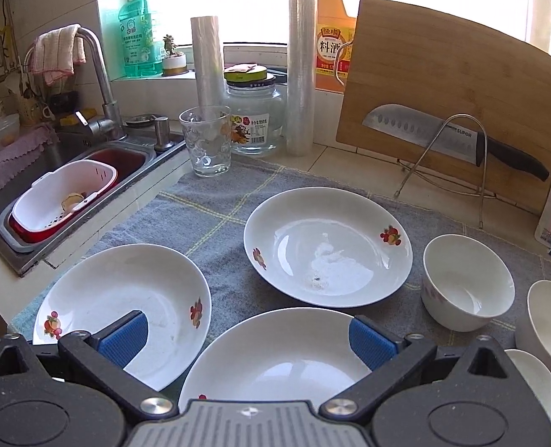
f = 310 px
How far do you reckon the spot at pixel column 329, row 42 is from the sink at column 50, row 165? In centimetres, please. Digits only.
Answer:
90.1
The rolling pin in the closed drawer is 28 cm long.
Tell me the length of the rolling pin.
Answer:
The rolling pin is 28 cm long.
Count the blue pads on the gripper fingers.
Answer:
There are two blue pads.
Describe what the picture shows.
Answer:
A black gripper reaches over a kitchen counter where white floral plates and bowls sit on a grey plaid cloth, with a sink on the left and a knife in front of a wooden board at the back.
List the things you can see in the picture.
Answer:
There are white plates, white bowls, a drinking glass, a glass jar, a large knife, a wooden board, a green bottle, a plaid cloth and a sink with a basket in it.
